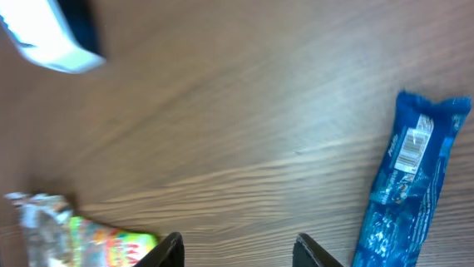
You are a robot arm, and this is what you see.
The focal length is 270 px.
Checking the blue packet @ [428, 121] against the snack pouch @ [111, 249], the one nearer my gripper is the blue packet.
